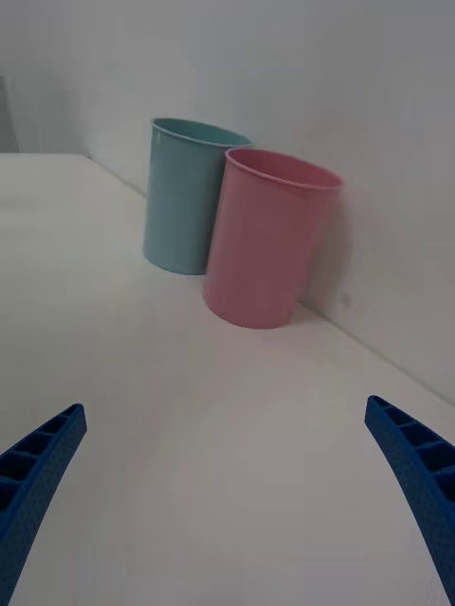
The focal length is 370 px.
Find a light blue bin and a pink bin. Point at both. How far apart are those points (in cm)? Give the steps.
Light blue bin: pixel (185, 201), depth ~ 57.7 cm
Pink bin: pixel (268, 240), depth ~ 49.1 cm
Difference in the image plane ~ 14.0 cm
Depth difference = 57.7 - 49.1 = 8.6 cm
Distance = sqrt(difference in the image plane**2 + depth difference**2) = sqrt(14.0**2 + 8.6**2) = 16.4 cm
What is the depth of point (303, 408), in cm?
45.3
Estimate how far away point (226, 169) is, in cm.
48.5
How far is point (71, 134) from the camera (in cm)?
111.3
